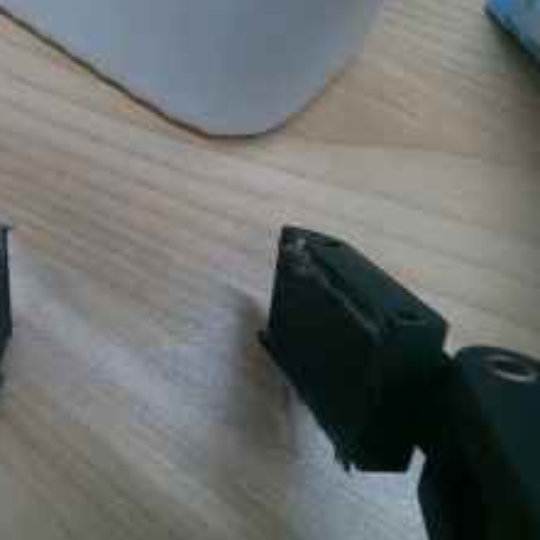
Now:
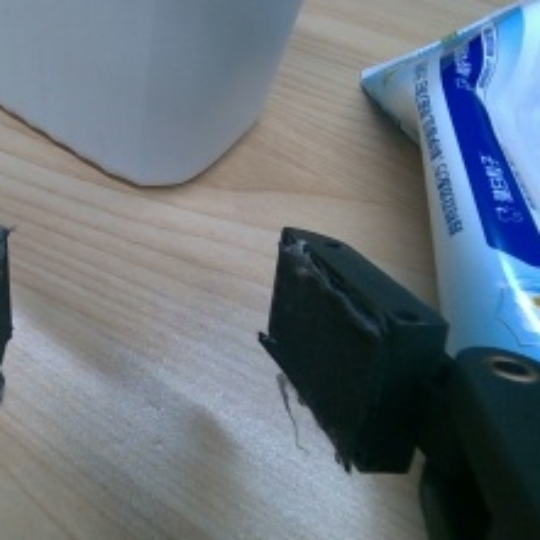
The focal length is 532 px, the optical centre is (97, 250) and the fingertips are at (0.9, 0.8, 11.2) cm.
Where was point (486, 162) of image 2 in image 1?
out of view
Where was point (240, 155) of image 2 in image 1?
[334, 98]
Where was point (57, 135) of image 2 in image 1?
[105, 69]
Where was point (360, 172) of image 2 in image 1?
[487, 122]
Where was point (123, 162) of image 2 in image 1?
[188, 107]
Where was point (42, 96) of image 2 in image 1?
[88, 28]
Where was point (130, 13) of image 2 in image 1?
out of view
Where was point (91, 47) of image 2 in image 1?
out of view
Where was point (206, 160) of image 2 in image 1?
[291, 107]
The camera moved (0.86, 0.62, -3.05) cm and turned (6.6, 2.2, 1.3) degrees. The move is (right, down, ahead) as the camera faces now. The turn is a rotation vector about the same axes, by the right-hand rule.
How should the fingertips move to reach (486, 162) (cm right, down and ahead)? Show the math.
Same point in image 1: out of view, so can't triangulate
Depth ≈ 12.5 cm
Right of the camera = (x - centre x) · depth / focal length = (486 - 97) · 12.5 / 532 = 9.1 cm
Down from the camera = (y - centre y) · depth / focal length = (162 - 250) · 12.5 / 532 = -2.1 cm
Offset = (right, down, depth) - fingertips = (9.1, -2.1, 12.5) - (0.9, 0.8, 11.2) = (8.2, -2.9, 1.3) cm
Between the fingers? no
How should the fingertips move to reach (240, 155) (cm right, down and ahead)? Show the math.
Same point in image 1: (334, 98)
Lens distortion: small
Without the rotation = (334, 98) rotated by (-6.6, -2.2, -1.3) degrees = (302, 159)
Parallax in x = 302 - 240 = 62 px
Pixels from centre = 302 - 97 = 205 px
Depth = (focal length · move right - pixels from centre · move ahead) / parallax = (532 · 0.86 - 205 · (-3.05)) / 62 = (457.52 - (-625.25)) / 62 = 1082.77 / 62 = 17.5 cm
Right of the camera = (x - centre x) · depth / focal length = (240 - 97) · 17.5 / 532 = 4.7 cm
Down from the camera = (y - centre y) · depth / focal length = (155 - 250) · 17.5 / 532 = -3.1 cm
Offset = (right, down, depth) - fingertips = (4.7, -3.1, 17.5) - (0.9, 0.8, 11.2) = (3.8, -3.9, 6.3) cm
Between the fingers? no
